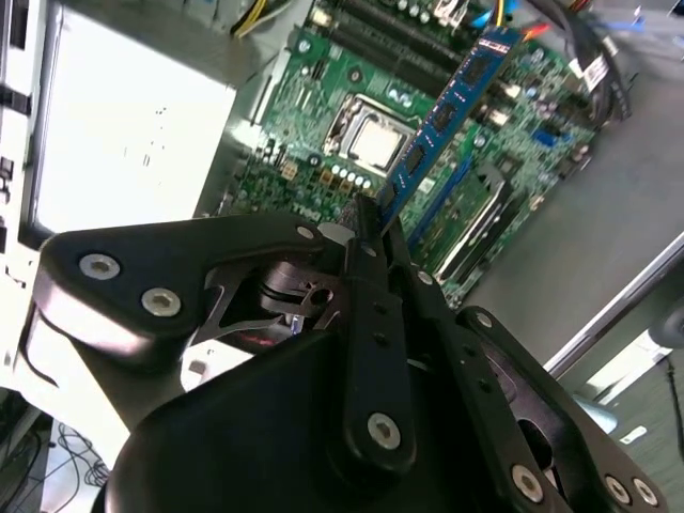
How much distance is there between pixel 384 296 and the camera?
0.330 feet

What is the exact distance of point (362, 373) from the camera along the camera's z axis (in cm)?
7.4

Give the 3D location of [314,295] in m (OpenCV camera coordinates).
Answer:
(-0.007, 0.011, 0.115)

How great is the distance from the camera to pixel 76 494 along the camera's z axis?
1836 millimetres

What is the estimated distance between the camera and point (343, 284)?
0.106 metres

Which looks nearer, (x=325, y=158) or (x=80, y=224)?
(x=80, y=224)

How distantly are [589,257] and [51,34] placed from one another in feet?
1.109

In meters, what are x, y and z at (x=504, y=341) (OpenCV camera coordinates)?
(0.045, 0.024, 0.116)

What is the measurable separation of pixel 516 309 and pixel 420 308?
0.272 meters

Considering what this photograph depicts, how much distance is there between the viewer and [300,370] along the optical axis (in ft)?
0.254

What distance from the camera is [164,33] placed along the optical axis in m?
0.212

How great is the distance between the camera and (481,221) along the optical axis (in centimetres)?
30.4

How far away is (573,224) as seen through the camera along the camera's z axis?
32.7 centimetres

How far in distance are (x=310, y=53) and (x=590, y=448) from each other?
30.2 centimetres

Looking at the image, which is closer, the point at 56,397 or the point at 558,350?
the point at 56,397

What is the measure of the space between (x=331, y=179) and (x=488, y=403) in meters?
0.291

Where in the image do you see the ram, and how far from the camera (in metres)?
(454,102), 0.139 metres

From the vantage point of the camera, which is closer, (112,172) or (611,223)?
(112,172)

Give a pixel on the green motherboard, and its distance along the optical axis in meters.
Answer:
[322, 107], 0.331 meters
